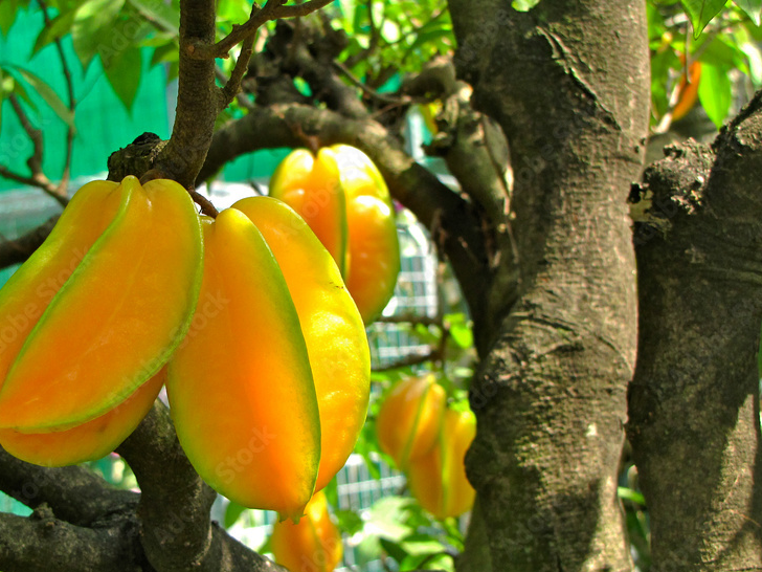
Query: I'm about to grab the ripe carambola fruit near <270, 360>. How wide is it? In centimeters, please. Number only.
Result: 6.8
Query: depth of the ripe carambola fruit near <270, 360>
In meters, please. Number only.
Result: 0.355
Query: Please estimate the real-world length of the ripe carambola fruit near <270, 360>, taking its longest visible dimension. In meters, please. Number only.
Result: 0.105
